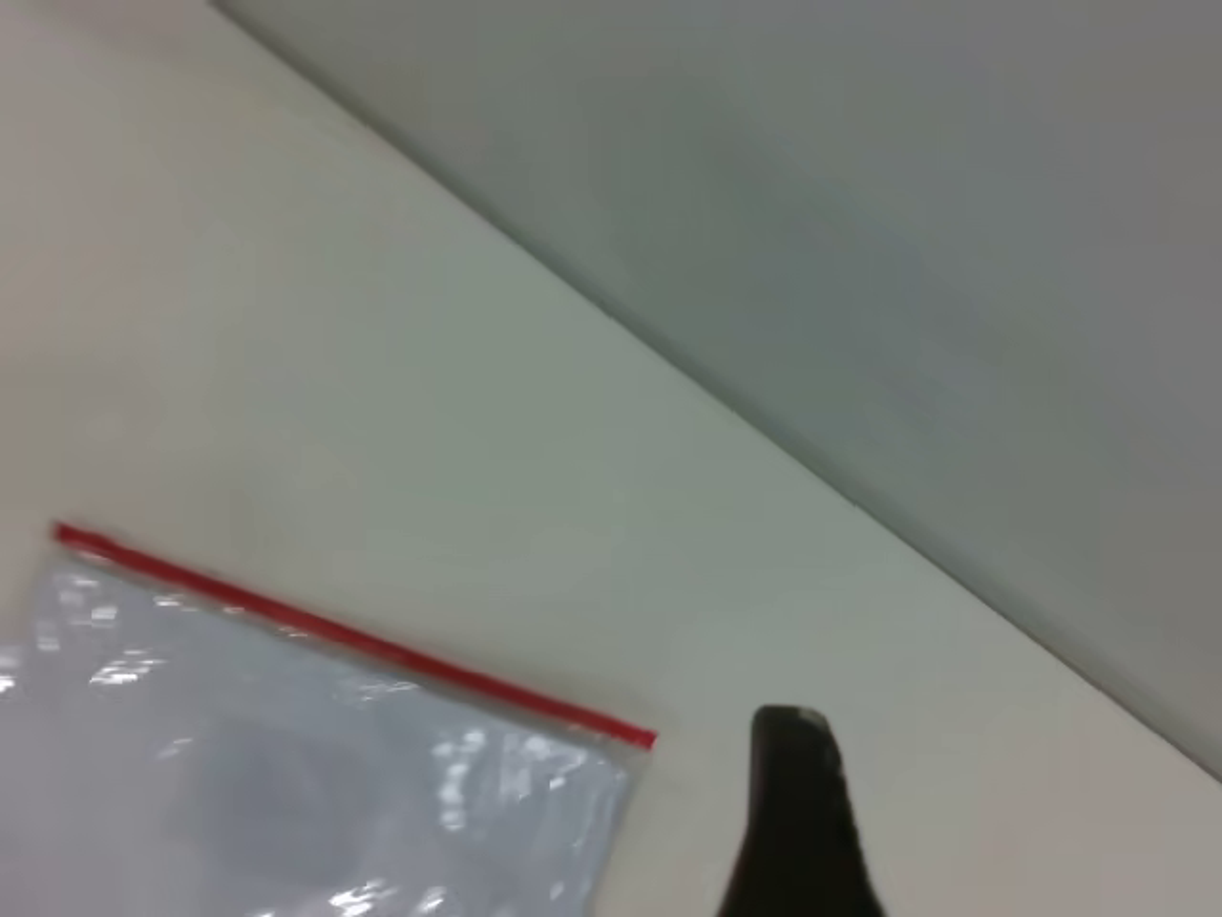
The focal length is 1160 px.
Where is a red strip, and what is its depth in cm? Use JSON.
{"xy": [69, 535], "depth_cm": 61.4}
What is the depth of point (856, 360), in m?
0.57
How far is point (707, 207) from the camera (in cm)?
55.4
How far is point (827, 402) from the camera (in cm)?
61.1
